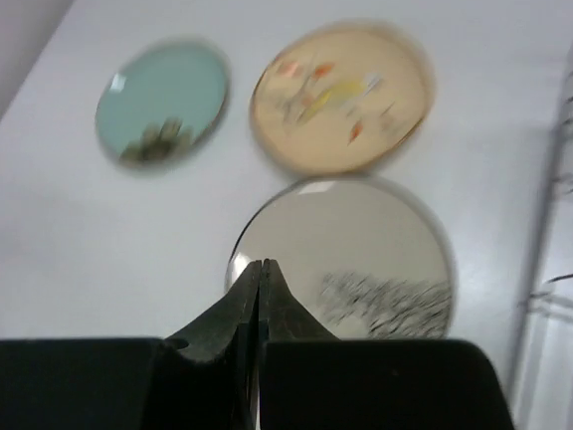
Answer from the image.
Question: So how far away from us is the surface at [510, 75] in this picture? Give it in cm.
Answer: 38.9 centimeters, roughly.

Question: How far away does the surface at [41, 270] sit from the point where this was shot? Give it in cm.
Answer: I'd estimate 46.9 centimeters.

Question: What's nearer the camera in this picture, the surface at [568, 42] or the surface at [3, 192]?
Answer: That's the surface at [568, 42].

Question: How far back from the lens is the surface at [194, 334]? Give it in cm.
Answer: I'd estimate 7.9 centimeters.

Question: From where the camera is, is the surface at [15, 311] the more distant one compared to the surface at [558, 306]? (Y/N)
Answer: Y

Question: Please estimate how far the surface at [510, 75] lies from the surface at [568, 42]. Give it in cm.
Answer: I get 6.1 centimeters.

